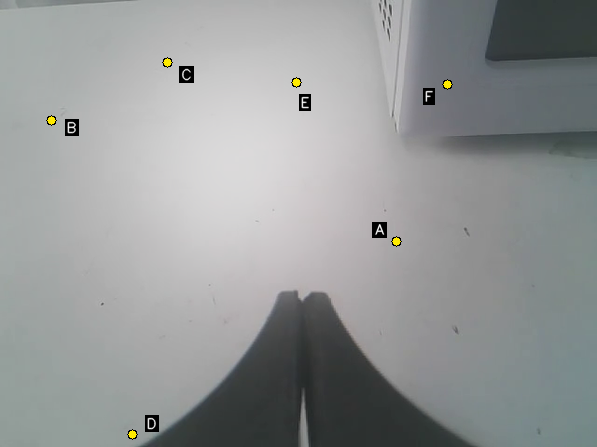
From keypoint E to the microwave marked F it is 18.9 centimeters.
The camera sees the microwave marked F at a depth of 31.8 centimeters.
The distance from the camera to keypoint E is 47.0 centimeters.
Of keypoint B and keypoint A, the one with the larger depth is keypoint B.
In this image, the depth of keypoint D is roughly 22.1 centimeters.
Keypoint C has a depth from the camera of 51.9 centimeters.
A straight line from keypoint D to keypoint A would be 18.6 centimeters long.
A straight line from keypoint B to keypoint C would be 14.1 centimeters long.
